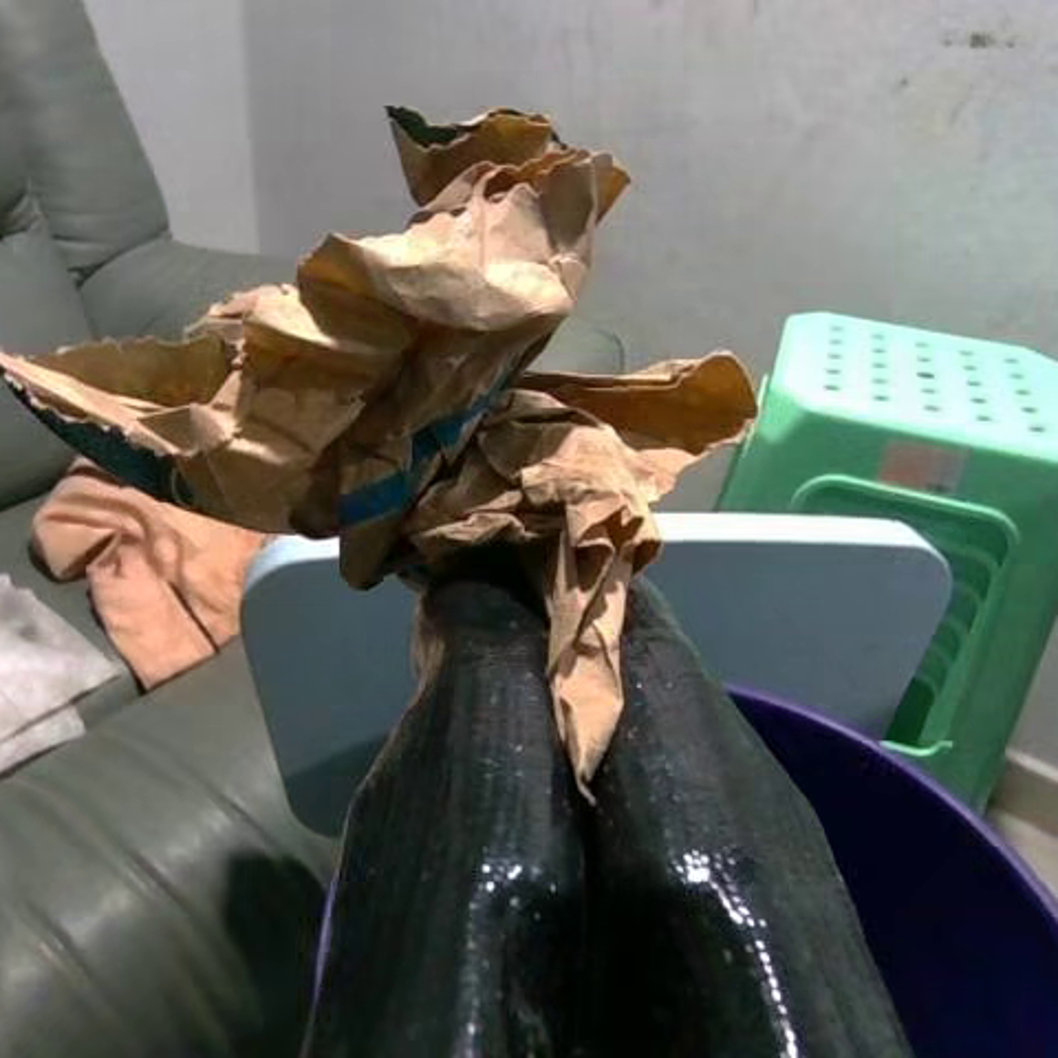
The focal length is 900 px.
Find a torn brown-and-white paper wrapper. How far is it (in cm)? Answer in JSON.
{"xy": [355, 402], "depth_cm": 9.2}
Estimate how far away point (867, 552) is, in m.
0.462
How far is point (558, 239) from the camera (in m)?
0.095
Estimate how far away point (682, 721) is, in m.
0.063
